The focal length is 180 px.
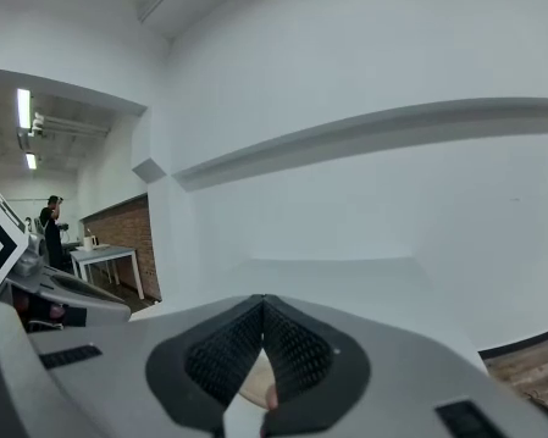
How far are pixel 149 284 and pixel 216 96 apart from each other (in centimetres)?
248.4

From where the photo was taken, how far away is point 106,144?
247.1cm

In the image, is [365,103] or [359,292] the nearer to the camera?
[359,292]

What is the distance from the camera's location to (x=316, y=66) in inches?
33.68

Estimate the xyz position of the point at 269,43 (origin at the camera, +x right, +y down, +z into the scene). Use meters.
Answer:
(-0.014, -1.201, 0.955)

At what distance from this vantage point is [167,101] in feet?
4.74

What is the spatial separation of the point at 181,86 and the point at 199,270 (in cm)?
176.3

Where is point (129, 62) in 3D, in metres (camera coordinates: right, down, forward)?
(-1.336, -1.458, 1.087)

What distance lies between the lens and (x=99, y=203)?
2.76 m

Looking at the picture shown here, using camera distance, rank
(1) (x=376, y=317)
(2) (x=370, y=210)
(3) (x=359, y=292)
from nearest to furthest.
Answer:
(1) (x=376, y=317) < (3) (x=359, y=292) < (2) (x=370, y=210)

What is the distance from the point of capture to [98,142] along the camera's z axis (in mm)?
2766

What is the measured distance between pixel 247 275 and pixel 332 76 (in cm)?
121.1

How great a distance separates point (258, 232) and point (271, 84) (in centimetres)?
99.1

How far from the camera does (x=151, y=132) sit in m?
1.32

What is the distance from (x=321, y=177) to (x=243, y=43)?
1186 millimetres

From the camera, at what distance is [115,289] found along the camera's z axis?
8.332 feet

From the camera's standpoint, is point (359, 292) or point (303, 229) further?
point (303, 229)

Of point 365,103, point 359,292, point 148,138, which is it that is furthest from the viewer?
point 148,138

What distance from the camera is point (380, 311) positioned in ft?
1.66

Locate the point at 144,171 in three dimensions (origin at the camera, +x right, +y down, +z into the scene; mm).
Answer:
(-1222, -441, 1473)

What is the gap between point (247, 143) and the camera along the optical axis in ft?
3.60

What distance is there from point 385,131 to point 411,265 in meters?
0.72

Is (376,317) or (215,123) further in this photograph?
(215,123)
